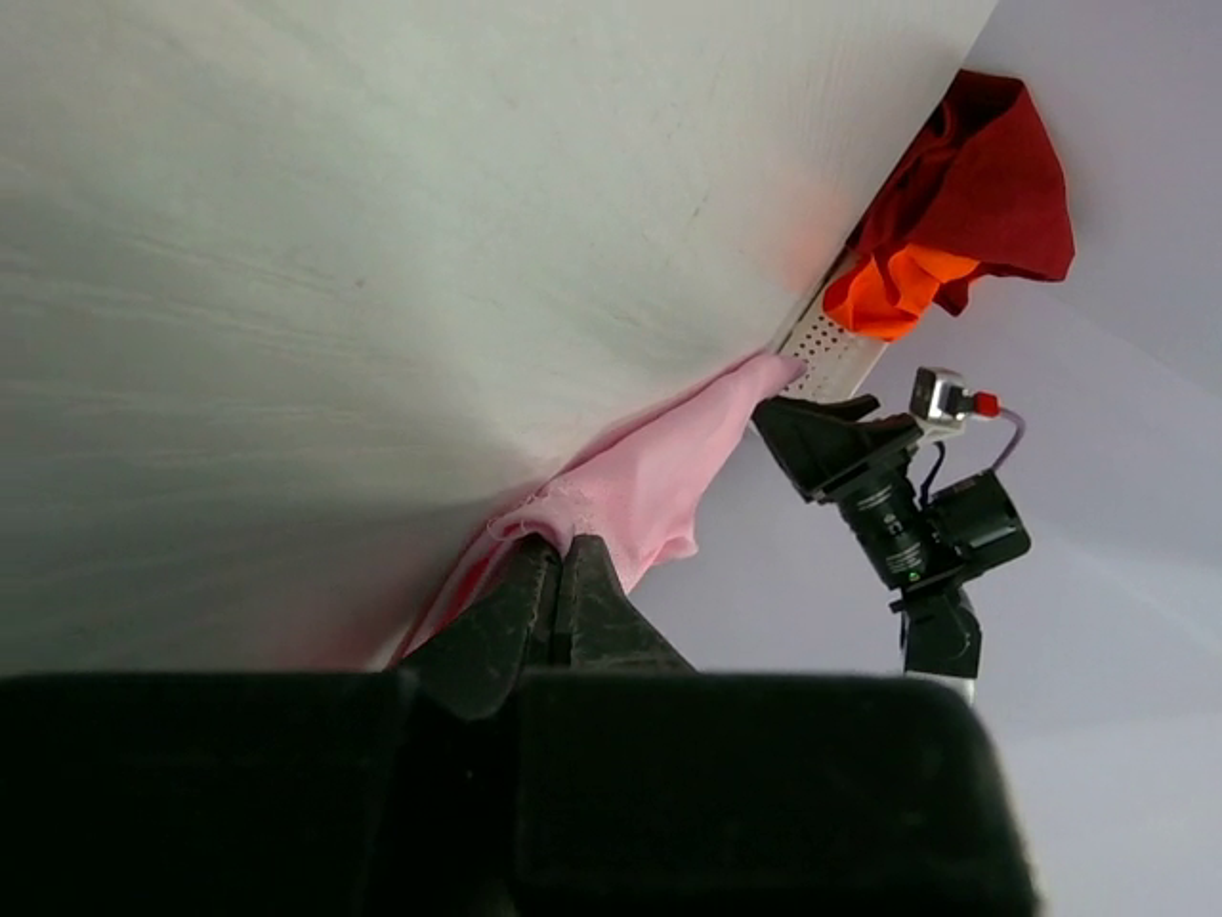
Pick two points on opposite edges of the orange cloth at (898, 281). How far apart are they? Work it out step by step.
Physical size ≈ 10.6 cm
Edges: (848, 328), (934, 249)
Size in the image = √((934 − 848)² + (328 − 249)²) = 117 px
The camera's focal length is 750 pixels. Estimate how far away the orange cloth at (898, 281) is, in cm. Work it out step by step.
Distance from the camera = focal length × physical size ÷ size in the image = 750 × 10.6 ÷ 117 = 67.9 cm
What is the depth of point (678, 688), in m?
0.034
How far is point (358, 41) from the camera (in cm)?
4.0
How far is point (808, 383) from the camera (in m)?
0.768
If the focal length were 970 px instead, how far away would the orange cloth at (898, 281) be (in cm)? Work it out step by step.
Distance from the camera = focal length × physical size ÷ size in the image = 970 × 10.6 ÷ 117 = 87.9 cm
